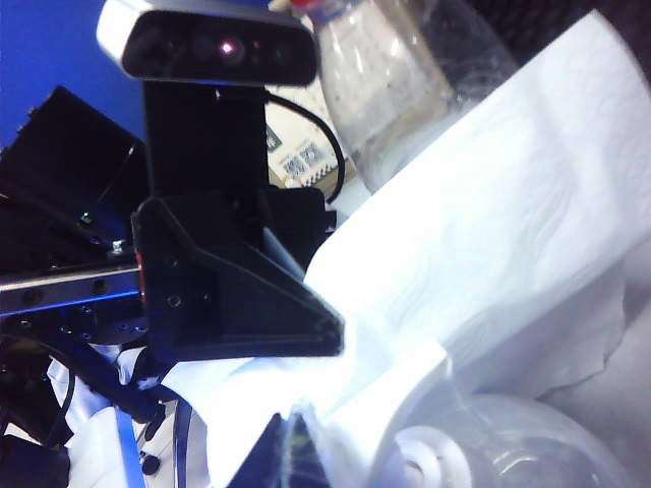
Taking depth into account, pixel (159, 189) and pixel (126, 240) are 0.036 metres apart.
The distance from the camera to pixel (77, 20) is 0.505 metres.
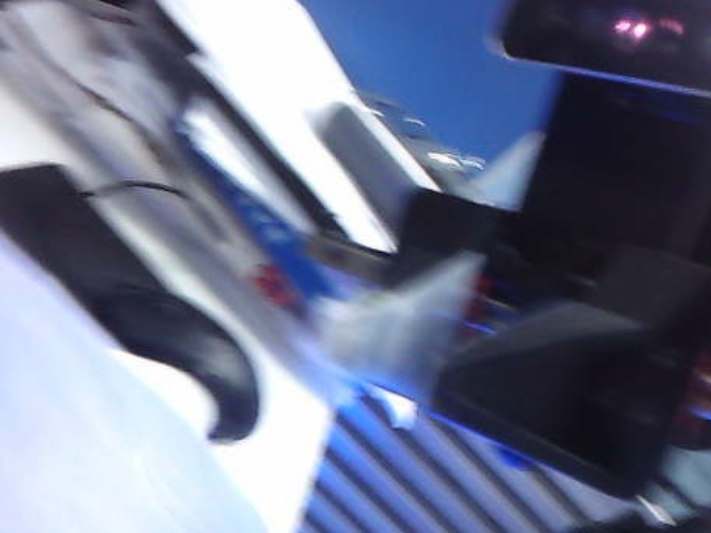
Taking depth into account, pixel (694, 488) and pixel (237, 285) are 0.662 metres apart.
The distance from the camera to pixel (486, 524) is 0.939 metres.
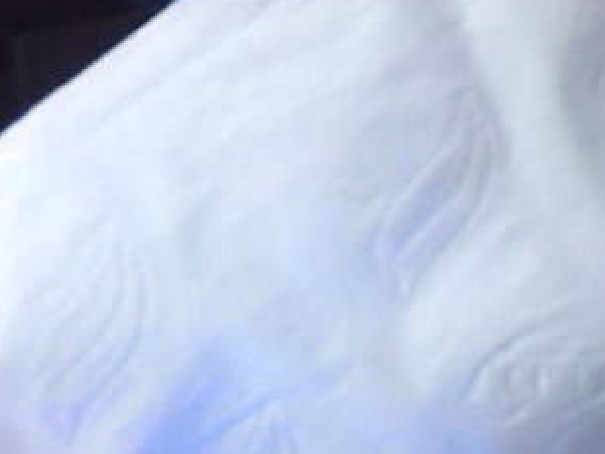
Taking depth into account, pixel (169, 150) and pixel (26, 331) are 0.025 metres apart.
The distance from the camera to pixel (101, 93) is 0.102 metres.
